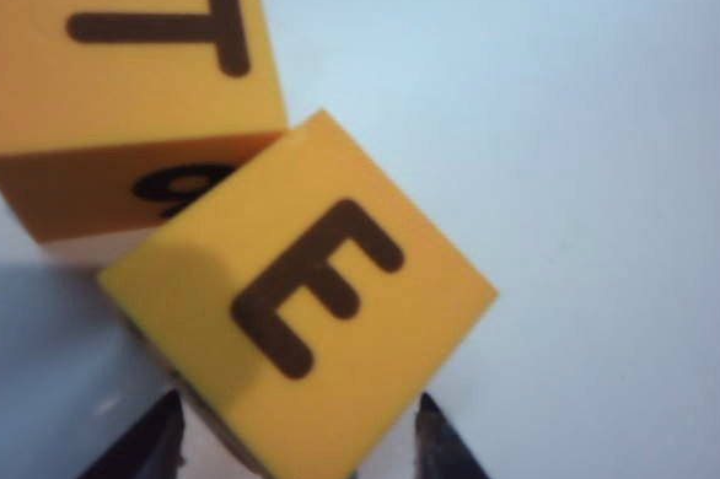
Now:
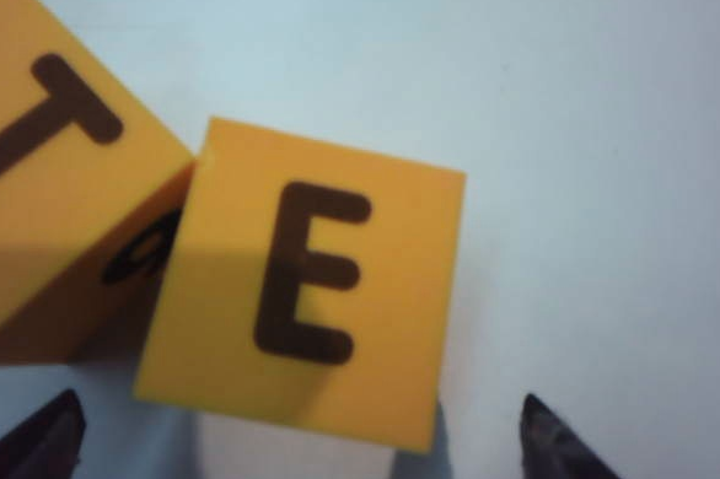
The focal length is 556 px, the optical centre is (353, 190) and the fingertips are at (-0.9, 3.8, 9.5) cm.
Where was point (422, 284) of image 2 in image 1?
[406, 359]
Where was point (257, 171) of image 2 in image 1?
[328, 172]
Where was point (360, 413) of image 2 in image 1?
[280, 437]
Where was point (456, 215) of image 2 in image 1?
[472, 321]
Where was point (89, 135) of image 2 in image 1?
[217, 60]
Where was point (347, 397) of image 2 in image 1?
[279, 412]
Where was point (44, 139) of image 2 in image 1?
[182, 41]
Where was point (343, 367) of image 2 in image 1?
[290, 382]
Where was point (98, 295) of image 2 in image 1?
[118, 198]
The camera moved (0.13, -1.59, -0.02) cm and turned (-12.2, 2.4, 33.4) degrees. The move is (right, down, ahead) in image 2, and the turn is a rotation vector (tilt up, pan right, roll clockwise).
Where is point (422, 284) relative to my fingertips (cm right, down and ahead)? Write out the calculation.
In image 1: (406, 359)
Lens distortion: small
Without the rotation = (406, 359) rotated by (12.2, -2.4, -33.4) degrees = (431, 194)
Shift in y = 194 − 284 = -90 px
Pixels from centre = 194 − 190 = 4 px
Depth = (focal length × move down − pixels from centre × move ahead) / shift = (556 × (-1.59) − 4 × (-0.02)) / (-90) = (-884.04 − (-0.08)) / (-90) = -883.96 / (-90) = 9.8 cm
Right of the camera = (x − centre x) × depth / focal length = (422 − 353) × 9.8 / 556 = 1.2 cm
Down from the camera = (y − centre y) × depth / focal length = (284 − 190) × 9.8 / 556 = 1.7 cm
From the fingertips = (right, down, depth) − fingertips = (1.2, 1.7, 9.8) − (-0.9, 3.8, 9.5) = (2.1, -2.1, 0.3) cm
Would the fingertips close on that exact spot? maybe
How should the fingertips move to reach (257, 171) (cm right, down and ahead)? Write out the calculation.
In image 1: (328, 172)
Lens distortion: small
Without the rotation = (328, 172) rotated by (12.2, -2.4, -33.4) degrees = (265, 82)
Shift in y = 82 − 171 = -89 px
Pixels from centre = 82 − 190 = -108 px
Depth = (focal length × move down − pixels from centre × move ahead) / shift = (556 × (-1.59) − (-108) × (-0.02)) / (-89) = (-884.04 − 2.16) / (-89) = -886.2 / (-89) = 10.0 cm
Right of the camera = (x − centre x) × depth / focal length = (257 − 353) × 10.0 / 556 = -1.7 cm
Down from the camera = (y − centre y) × depth / focal length = (171 − 190) × 10.0 / 556 = -0.3 cm
From the fingertips = (right, down, depth) − fingertips = (-1.7, -0.3, 10.0) − (-0.9, 3.8, 9.5) = (-0.8, -4.1, 0.5) cm
Would the fingertips close on that exact spot? no
